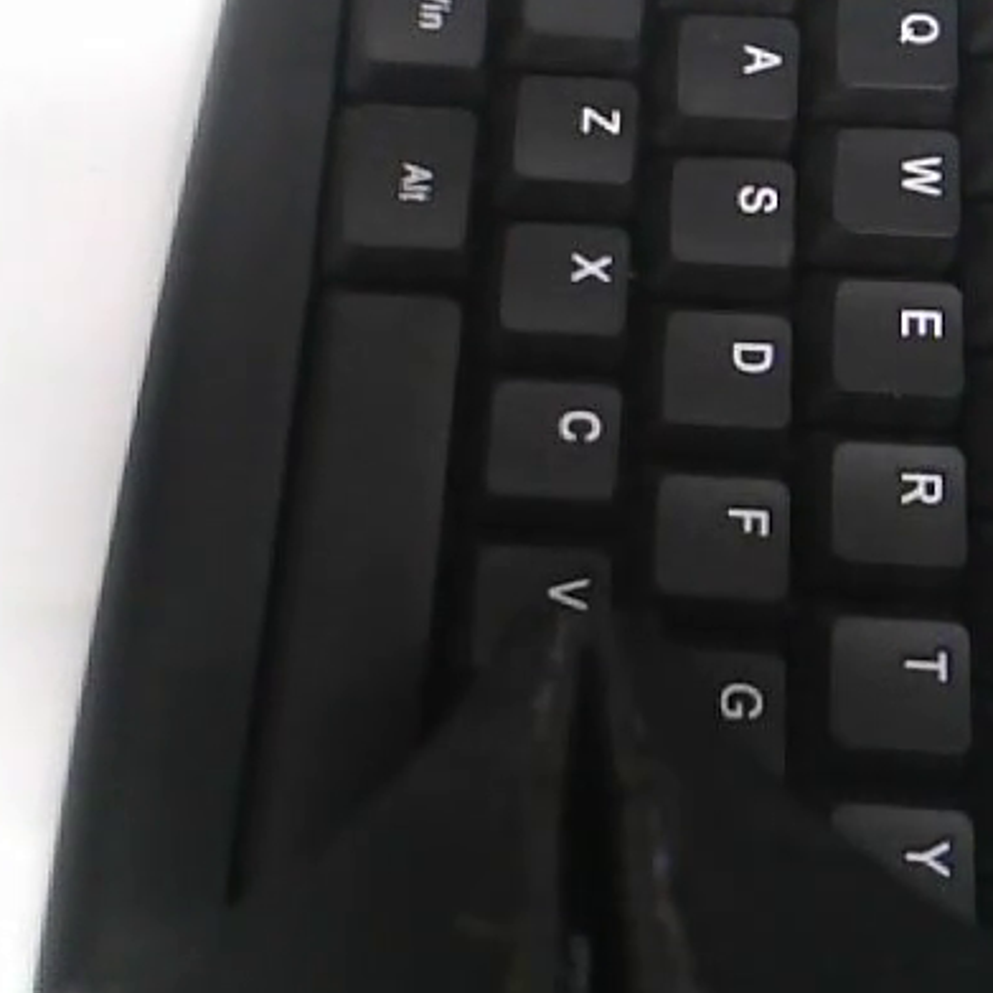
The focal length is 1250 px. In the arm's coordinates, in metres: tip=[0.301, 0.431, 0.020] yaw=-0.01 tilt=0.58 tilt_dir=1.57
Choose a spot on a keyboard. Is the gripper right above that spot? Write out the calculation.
Keyboard: at (834, 262)
Going straight down, the gripper lands at: (583, 758)
Error right in the picture ≈ 0.029 m
Error up in the picture ≈ 0.056 m
Picture right, in the arm's axes = (cos(yaw), sin(yaw)) = (cos(-0.01), sin(-0.01)) = (1.000, -0.010)
Picture up, in the arm's axes = (-sin(yaw), cos(yaw)) = (0.010, 1.000)
Move = error right × picture right + error up × picture up = 0.029 × (1.000, -0.010) + 0.056 × (0.010, 1.000) = (0.030, 0.056) m
Target = tip + move = (0.301, 0.431) + (0.030, 0.056) = (0.331, 0.487) m
Length of the move = √(0.030² + 0.056²) = 0.064 m
Lined up (within 0.02 m)? 0.064 ≥ 0.02, so no
